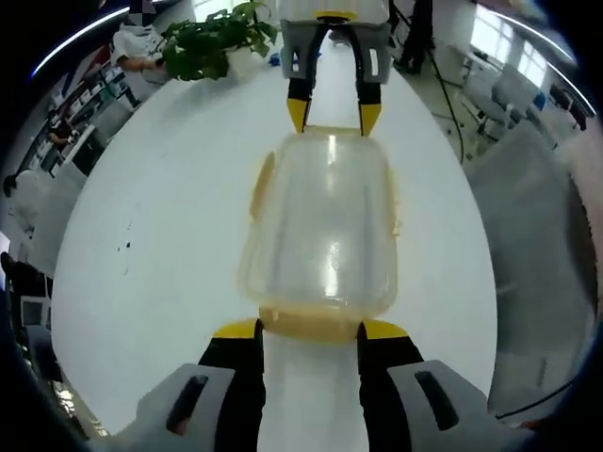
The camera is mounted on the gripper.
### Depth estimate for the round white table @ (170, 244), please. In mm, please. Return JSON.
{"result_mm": 242}

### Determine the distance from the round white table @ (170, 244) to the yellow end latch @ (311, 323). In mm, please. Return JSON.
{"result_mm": 244}

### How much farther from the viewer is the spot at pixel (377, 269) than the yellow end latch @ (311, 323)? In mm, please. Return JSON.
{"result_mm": 69}

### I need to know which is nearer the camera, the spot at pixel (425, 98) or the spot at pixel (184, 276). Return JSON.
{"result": "spot at pixel (184, 276)"}

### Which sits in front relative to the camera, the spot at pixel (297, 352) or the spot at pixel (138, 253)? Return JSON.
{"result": "spot at pixel (297, 352)"}

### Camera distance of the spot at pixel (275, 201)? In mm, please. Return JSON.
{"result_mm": 215}

